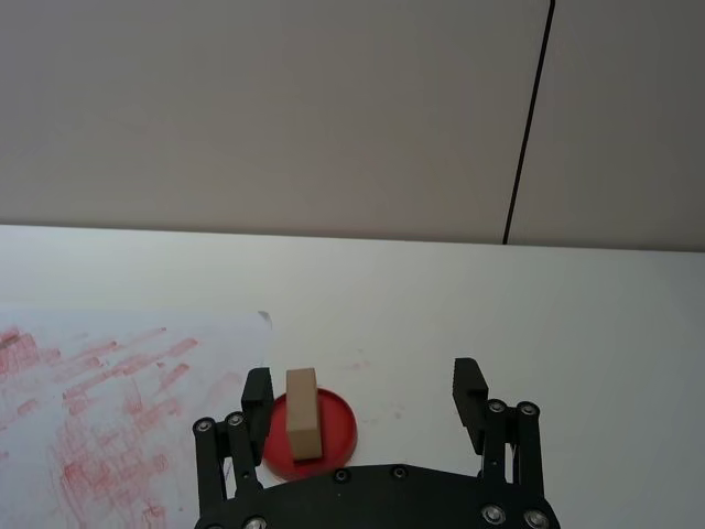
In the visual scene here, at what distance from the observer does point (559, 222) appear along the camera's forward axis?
436 millimetres

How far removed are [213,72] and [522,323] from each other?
35.0 centimetres

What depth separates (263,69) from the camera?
1.248 feet

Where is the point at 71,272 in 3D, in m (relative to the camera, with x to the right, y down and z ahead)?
(-0.276, 0.008, 0.423)

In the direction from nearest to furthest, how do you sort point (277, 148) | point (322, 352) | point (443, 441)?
point (443, 441) < point (322, 352) < point (277, 148)

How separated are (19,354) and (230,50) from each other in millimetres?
305

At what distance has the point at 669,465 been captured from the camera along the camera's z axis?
0.919ft

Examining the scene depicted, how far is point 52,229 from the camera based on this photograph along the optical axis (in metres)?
0.48

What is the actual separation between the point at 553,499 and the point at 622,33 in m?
0.34

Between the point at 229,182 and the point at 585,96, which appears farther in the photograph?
the point at 229,182

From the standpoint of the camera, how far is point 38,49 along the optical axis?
1.291 ft

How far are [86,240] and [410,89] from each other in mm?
371

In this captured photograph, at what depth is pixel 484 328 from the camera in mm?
365

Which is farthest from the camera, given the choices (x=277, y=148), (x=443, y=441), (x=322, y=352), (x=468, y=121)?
(x=277, y=148)

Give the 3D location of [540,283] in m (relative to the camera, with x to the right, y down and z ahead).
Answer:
(0.175, 0.018, 0.400)

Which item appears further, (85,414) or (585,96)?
(585,96)

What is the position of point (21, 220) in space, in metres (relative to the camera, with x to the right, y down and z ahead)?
(-0.392, -0.052, 0.511)

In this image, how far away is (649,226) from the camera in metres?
0.43

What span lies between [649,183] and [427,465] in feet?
1.09

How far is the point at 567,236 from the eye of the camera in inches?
17.45

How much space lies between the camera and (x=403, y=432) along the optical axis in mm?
295

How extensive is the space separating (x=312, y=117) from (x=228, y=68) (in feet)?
0.28

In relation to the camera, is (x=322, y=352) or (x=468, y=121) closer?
(x=322, y=352)
